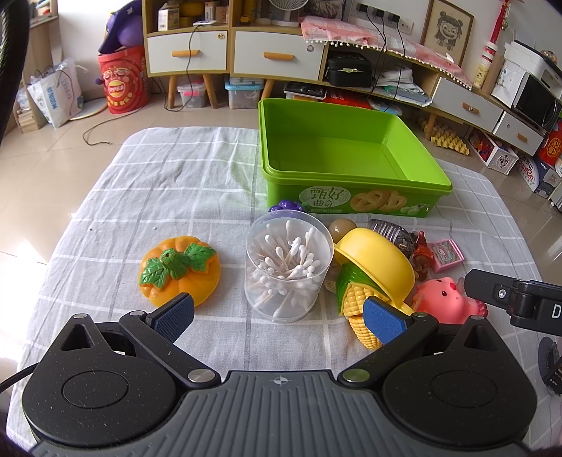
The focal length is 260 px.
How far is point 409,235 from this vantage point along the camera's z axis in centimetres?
25.2

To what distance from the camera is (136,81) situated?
39.45 inches

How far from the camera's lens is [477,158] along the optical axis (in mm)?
1212

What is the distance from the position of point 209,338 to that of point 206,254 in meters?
0.079

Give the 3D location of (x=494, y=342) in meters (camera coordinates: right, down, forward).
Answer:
(0.075, 0.037, 0.064)

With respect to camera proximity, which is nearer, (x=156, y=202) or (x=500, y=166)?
(x=156, y=202)

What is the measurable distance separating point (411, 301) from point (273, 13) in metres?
1.298

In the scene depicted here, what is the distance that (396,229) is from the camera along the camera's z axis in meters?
0.253

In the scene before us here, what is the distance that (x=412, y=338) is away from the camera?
0.252ft

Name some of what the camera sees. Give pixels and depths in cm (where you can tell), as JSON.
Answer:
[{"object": "corn cob", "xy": [358, 309]}, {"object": "yellow bowl", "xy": [376, 260], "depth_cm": 17.7}, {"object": "red bucket", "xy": [123, 84], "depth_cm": 96.7}, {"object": "orange pumpkin", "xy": [179, 269], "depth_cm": 22.8}, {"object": "empty green cookie box", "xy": [351, 165], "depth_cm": 39.4}]

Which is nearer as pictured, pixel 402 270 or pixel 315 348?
pixel 402 270

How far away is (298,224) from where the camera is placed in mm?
218

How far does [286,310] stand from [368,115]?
1.216 ft

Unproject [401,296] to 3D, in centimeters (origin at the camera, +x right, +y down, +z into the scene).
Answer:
(9.2, 4.5, 18.2)

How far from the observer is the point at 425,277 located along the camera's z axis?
26.6 centimetres

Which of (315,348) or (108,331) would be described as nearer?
(108,331)

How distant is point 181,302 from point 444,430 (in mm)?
124

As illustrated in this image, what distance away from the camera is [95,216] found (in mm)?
284
